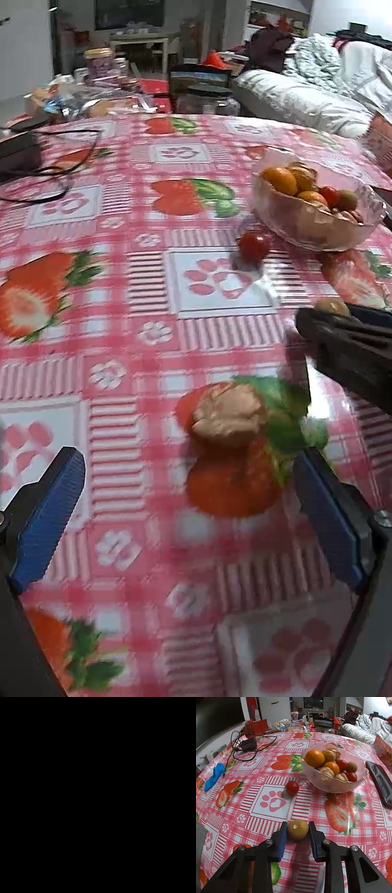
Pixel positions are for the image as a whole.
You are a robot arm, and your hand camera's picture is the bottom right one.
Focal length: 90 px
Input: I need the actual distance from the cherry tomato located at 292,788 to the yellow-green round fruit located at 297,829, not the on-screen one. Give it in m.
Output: 0.07 metres
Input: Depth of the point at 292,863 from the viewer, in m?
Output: 0.09 metres
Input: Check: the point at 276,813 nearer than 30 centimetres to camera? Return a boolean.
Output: true
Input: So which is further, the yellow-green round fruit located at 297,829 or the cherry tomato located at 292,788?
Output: the cherry tomato
